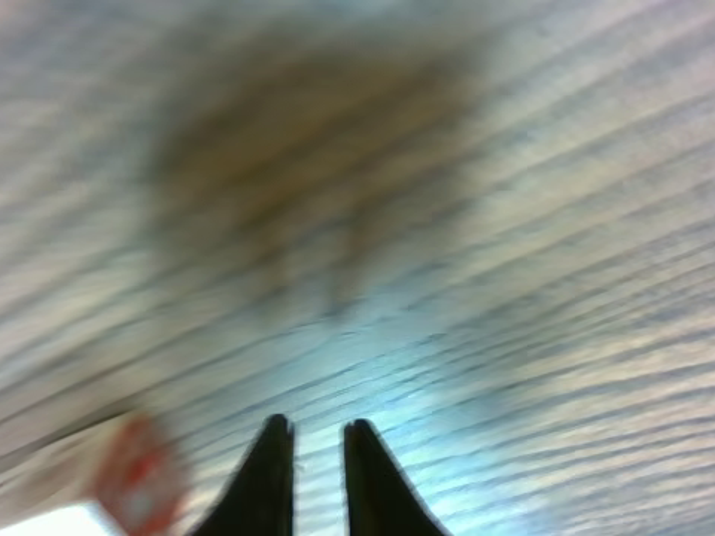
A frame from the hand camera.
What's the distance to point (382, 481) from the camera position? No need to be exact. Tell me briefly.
The depth of point (382, 481) is 7 cm.
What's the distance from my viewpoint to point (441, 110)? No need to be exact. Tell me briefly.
Measured from the camera, point (441, 110) is 10 cm away.
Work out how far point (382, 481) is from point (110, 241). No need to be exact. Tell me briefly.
The real-world distance between point (382, 481) and point (110, 241) is approximately 7 cm.
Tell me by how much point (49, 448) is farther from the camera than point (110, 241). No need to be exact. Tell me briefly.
The camera's distance to point (49, 448) is greater than its distance to point (110, 241) by 2 cm.
